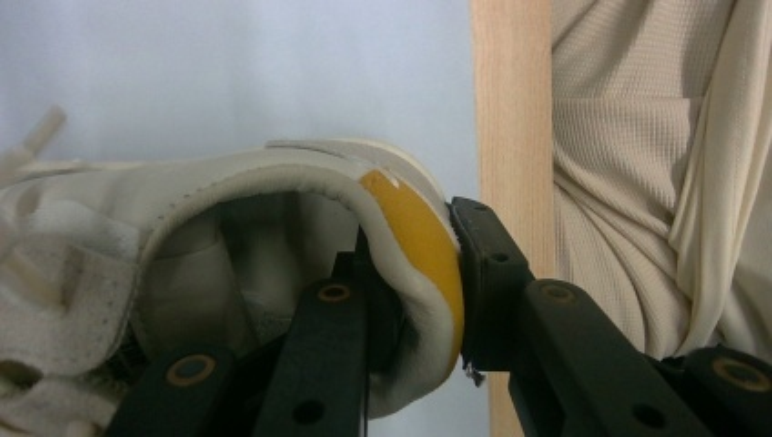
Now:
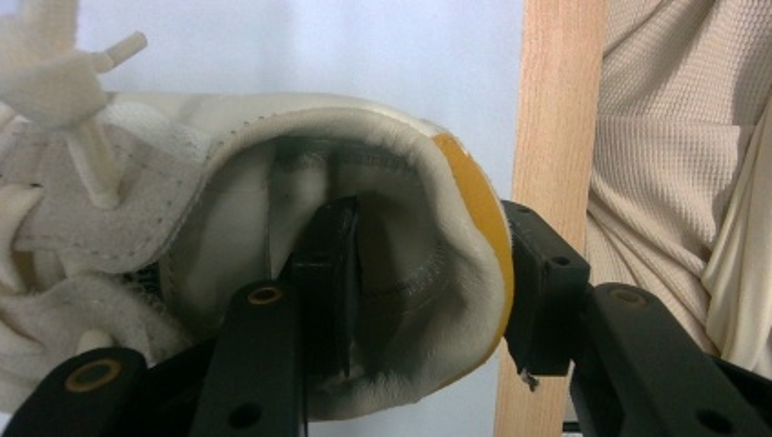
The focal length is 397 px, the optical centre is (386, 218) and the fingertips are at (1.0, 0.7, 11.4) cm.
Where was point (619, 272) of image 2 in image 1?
[594, 239]
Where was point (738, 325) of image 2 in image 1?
[702, 278]
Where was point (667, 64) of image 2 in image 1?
[618, 46]
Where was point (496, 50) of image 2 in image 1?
[449, 54]
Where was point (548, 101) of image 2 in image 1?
[506, 94]
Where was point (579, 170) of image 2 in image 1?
[542, 153]
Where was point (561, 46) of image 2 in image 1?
[512, 42]
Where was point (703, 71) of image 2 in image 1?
[652, 51]
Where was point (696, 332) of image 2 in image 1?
[668, 287]
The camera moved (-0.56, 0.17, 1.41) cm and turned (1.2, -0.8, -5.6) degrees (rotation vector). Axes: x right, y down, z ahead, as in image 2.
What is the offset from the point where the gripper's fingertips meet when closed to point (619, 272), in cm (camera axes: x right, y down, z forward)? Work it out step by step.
In image 1: (594, 239)
Lens distortion: small, but the point shifts too little to triangulate reliably
Depth ≈ 22.9 cm
Right of the camera ≈ 13.6 cm
Down from the camera ≈ 3.1 cm
Offset = (right, down, depth) - fingertips = (13.6, 3.1, 22.9) - (1.0, 0.7, 11.4) = (12.6, 2.4, 11.5) cm
If I closed now, would that point be between the fingertips? no
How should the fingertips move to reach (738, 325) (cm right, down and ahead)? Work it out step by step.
In image 1: (702, 278)
Lens distortion: small
Without the rotation = (702, 278) rotated by (-1.2, 0.8, 5.6) degrees = (705, 319)
Parallax in x = 705 - 738 = -33 px
Pixels from centre = 705 - 386 = 319 px
Depth = (focal length · move right - pixels from centre · move ahead) / parallax = (397 · (-0.56) - 319 · 1.41) / (-33) = (-222.32 - 449.79) / (-33) = -672.11 / (-33) = 20.4 cm
Right of the camera ≈ 18.3 cm
Down from the camera ≈ 5.5 cm
Offset = (right, down, depth) - fingertips = (18.3, 5.5, 20.4) - (1.0, 0.7, 11.4) = (17.3, 4.8, 9.0) cm
If I closed now, would that point be between the fingertips? no
